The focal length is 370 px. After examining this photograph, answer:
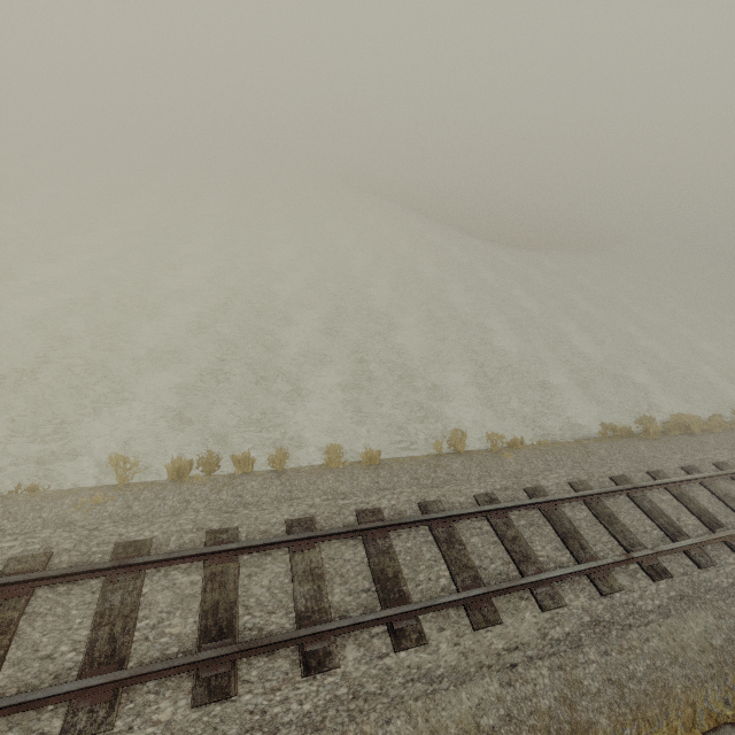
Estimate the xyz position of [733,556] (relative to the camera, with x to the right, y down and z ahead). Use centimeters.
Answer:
(833, 430, 837)

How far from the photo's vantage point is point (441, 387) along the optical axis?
13805 mm

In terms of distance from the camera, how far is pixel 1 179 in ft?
88.1

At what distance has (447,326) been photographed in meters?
18.6

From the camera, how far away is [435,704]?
5324 mm

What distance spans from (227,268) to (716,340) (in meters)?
31.7

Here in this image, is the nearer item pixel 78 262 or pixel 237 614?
pixel 237 614

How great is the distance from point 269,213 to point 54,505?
105ft

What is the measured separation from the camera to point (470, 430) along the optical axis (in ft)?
39.3

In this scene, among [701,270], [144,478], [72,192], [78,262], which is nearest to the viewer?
[144,478]

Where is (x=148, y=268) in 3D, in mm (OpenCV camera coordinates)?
(-11199, -5085, 18812)

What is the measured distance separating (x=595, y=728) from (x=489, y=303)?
19.8m

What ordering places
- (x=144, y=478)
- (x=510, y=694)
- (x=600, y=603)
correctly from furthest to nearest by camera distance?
(x=144, y=478) > (x=600, y=603) > (x=510, y=694)

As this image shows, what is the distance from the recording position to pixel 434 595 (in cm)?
647

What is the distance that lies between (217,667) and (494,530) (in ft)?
18.1

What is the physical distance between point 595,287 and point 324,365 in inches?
1075

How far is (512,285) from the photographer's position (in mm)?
26656

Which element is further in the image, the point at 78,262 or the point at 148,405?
the point at 78,262

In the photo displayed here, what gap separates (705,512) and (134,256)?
25.4 m

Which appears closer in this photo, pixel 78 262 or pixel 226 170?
pixel 78 262
